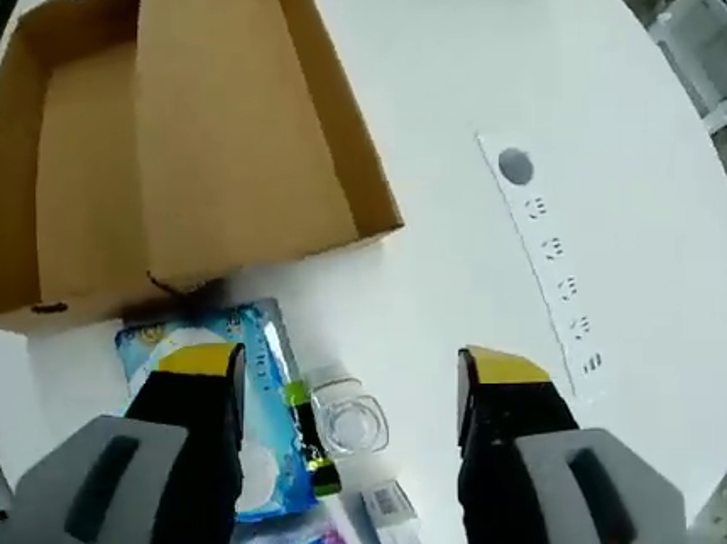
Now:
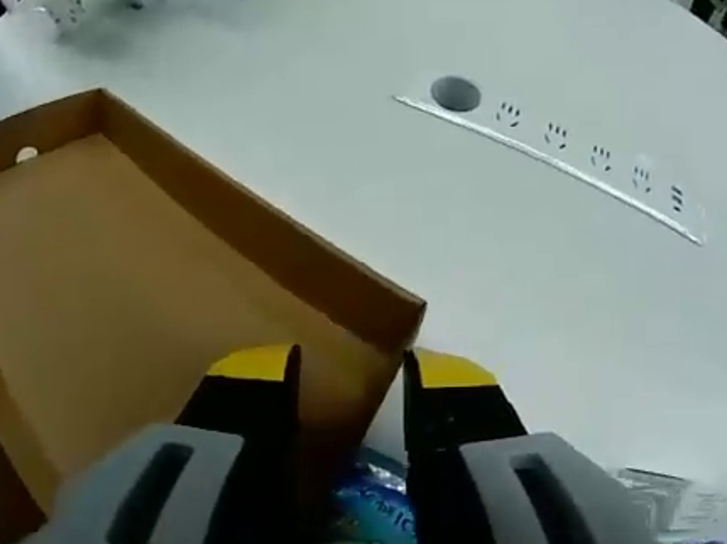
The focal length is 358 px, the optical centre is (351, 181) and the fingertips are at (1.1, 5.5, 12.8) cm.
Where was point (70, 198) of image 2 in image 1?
[231, 27]
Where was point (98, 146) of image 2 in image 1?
[269, 1]
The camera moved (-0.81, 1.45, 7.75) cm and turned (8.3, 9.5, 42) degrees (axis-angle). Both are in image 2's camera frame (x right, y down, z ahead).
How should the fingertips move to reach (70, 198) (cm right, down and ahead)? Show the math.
Same point in image 1: (231, 27)
Lens distortion: too large to triangulate
Estimated depth ~ 19.1 cm
Right of the camera ~ -19.5 cm
Down from the camera ~ 1.1 cm
From the fingertips = (right, down, depth) - fingertips = (-19.5, 1.1, 19.1) - (1.1, 5.5, 12.8) = (-20.6, -4.4, 6.3) cm
If I closed now, would that point be between the fingertips? no
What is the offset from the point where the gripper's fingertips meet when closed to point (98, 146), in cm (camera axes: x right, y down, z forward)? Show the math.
Same point in image 1: (269, 1)
Lens distortion: too large to triangulate
Estimated depth ~ 24.1 cm
Right of the camera ~ -20.9 cm
Down from the camera ~ -3.0 cm
From the fingertips = (right, down, depth) - fingertips = (-20.9, -3.0, 24.1) - (1.1, 5.5, 12.8) = (-22.0, -8.5, 11.3) cm
If I closed now, would that point be between the fingertips? no
